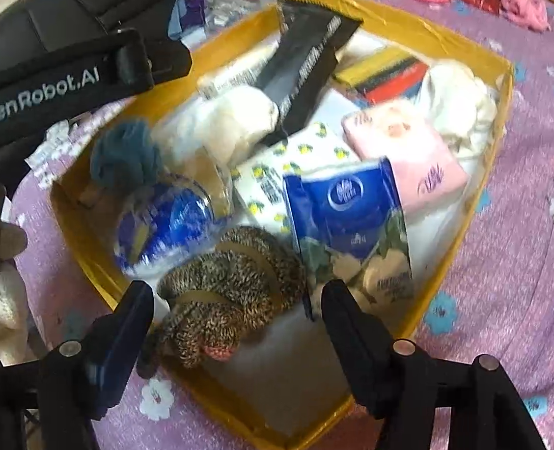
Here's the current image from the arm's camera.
From where the camera is, is pixel x=478, y=64 the more distant one compared to pixel x=136, y=169?
A. No
B. Yes
Answer: B
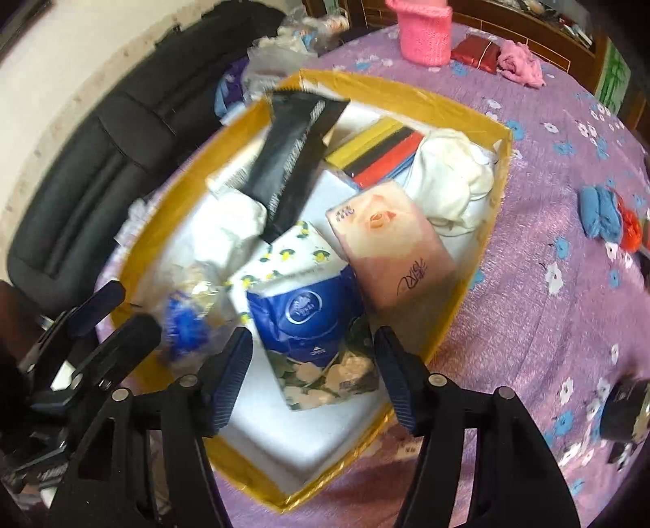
From where the camera is, is pixel x=237, y=243 the more distant one compared to pixel x=374, y=267?
A. No
B. Yes
Answer: B
